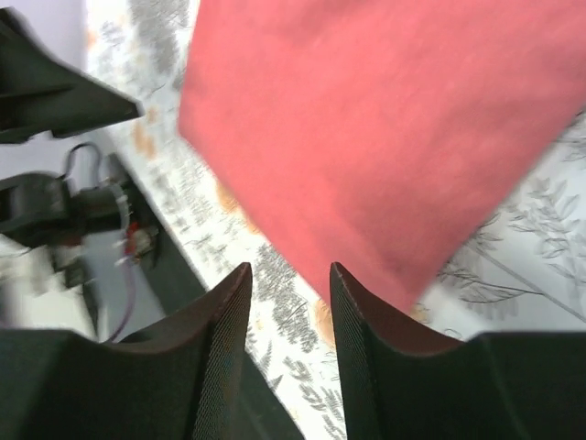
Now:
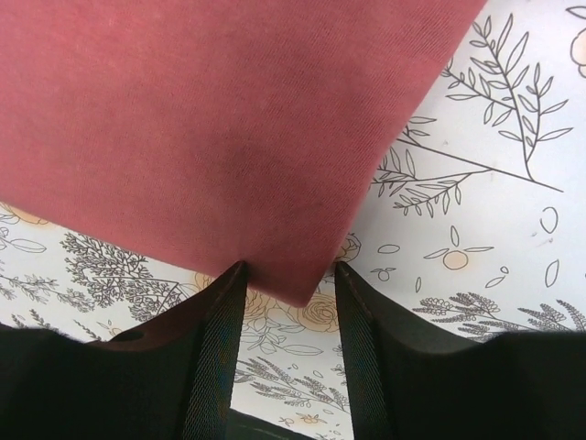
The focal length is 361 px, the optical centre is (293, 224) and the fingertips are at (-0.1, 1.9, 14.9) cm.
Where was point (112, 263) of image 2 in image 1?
[277, 271]
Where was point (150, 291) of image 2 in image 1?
[290, 300]
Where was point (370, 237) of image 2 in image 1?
[440, 318]
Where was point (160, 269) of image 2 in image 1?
[301, 286]
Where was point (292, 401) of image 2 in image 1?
out of view
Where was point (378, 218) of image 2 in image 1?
[448, 304]
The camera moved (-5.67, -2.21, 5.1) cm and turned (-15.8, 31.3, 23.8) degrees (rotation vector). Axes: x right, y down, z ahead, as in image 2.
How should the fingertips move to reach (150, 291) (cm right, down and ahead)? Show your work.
Same point in image 1: (290, 300)
Lens distortion: small
Corrected for the turn = (290, 300) rotated by (15.8, -31.3, -23.8) degrees = (93, 243)
Parallax in x = 93 - 150 = -57 px
Pixels from centre = 93 - 293 = -200 px
Depth = (focal length * move right - pixels from centre * move ahead) / parallax = (361 * (-5.67) - (-200) * 5.1) / (-57) = (-2046.87 - (-1020)) / (-57) = -1026.87 / (-57) = 18.0 cm
Right of the camera = (x - centre x) * depth / focal length = (150 - 293) * 18.0 / 361 = -7.1 cm
Down from the camera = (y - centre y) * depth / focal length = (291 - 224) * 18.0 / 361 = 3.3 cm
From the fingertips = (right, down, depth) - fingertips = (-7.1, 3.3, 18.0) - (-0.1, 1.9, 14.9) = (-7.0, 1.4, 3.1) cm
Between the fingers? no
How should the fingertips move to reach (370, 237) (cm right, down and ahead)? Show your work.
Same point in image 1: (440, 318)
Lens distortion: small
Corrected for the turn = (440, 318) rotated by (15.8, -31.3, -23.8) degrees = (241, 192)
Parallax in x = 241 - 370 = -129 px
Pixels from centre = 241 - 293 = -52 px
Depth = (focal length * move right - pixels from centre * move ahead) / parallax = (361 * (-5.67) - (-52) * 5.1) / (-129) = (-2046.87 - (-265.2)) / (-129) = -1781.67 / (-129) = 13.8 cm
Right of the camera = (x - centre x) * depth / focal length = (370 - 293) * 13.8 / 361 = 2.9 cm
Down from the camera = (y - centre y) * depth / focal length = (237 - 224) * 13.8 / 361 = 0.5 cm
From the fingertips = (right, down, depth) - fingertips = (2.9, 0.5, 13.8) - (-0.1, 1.9, 14.9) = (3.0, -1.4, -1.1) cm
Between the fingers? maybe
